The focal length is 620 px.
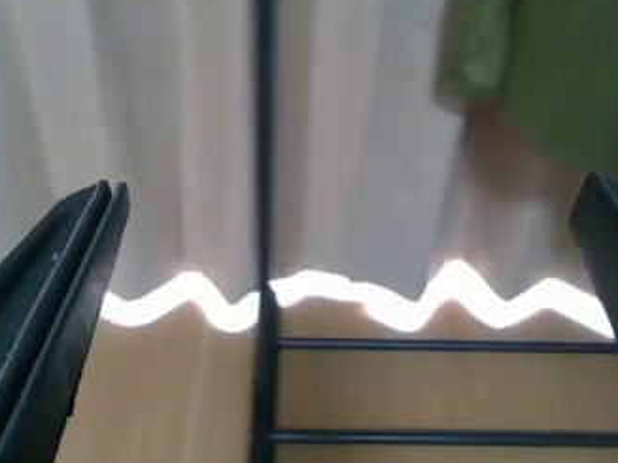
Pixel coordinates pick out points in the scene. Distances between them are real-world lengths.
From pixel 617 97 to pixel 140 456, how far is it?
692 millimetres

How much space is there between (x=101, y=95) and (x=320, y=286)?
460 millimetres

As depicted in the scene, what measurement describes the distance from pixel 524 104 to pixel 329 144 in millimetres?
280

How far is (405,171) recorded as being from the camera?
0.81 metres

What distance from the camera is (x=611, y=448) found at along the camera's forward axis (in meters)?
0.81

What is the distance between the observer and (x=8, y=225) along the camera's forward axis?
0.90 meters

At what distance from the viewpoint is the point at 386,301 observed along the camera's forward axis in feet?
3.22

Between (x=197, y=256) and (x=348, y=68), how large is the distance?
1.242 feet

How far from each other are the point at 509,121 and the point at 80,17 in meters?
0.49

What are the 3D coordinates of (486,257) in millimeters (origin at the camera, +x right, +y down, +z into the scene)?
(274, 40, 954)

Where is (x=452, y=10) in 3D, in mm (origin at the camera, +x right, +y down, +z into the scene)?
(152, -236, 648)

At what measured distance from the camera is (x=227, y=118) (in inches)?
29.72

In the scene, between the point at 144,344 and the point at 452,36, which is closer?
the point at 452,36

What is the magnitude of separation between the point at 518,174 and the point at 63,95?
23.86 inches

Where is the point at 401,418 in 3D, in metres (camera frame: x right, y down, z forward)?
(0.125, 0.255, 0.840)

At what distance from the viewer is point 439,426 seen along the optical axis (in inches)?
32.81

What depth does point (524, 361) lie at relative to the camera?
917mm

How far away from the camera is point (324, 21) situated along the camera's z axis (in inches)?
28.84

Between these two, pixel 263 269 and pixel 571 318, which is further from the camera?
pixel 571 318

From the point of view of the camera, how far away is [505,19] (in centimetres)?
62.5
